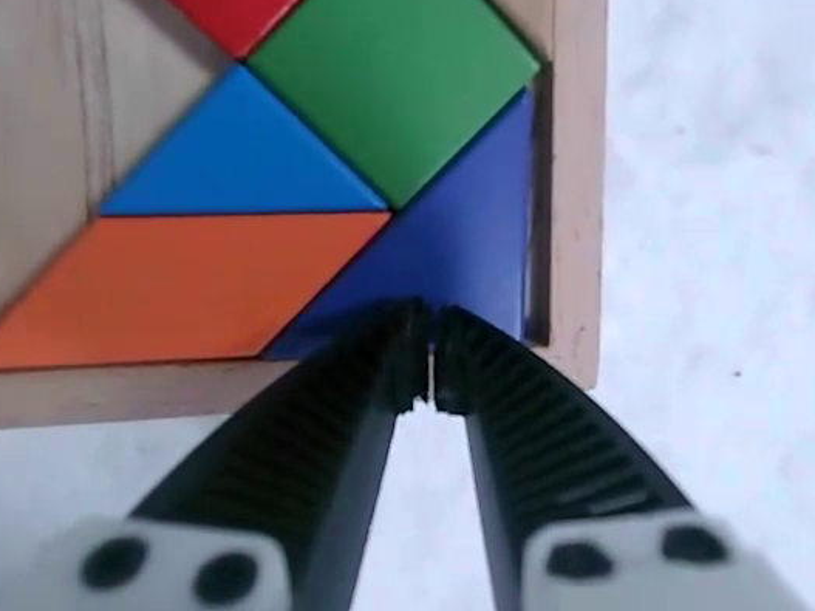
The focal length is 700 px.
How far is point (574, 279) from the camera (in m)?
0.125
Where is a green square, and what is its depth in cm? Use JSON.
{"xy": [393, 61], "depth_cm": 11.3}
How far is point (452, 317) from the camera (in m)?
0.120
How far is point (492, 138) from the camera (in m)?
0.118
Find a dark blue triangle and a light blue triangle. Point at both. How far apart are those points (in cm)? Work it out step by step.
Dark blue triangle: pixel (452, 248), depth: about 12.2 cm
Light blue triangle: pixel (238, 155), depth: about 11.3 cm
Difference in the image plane: about 3.8 cm
Depth difference = 12.2 - 11.3 = 0.9 cm
Distance = sqrt(difference in the image plane^2 + depth difference^2) = sqrt(3.8^2 + 0.9^2) = 3.9 cm
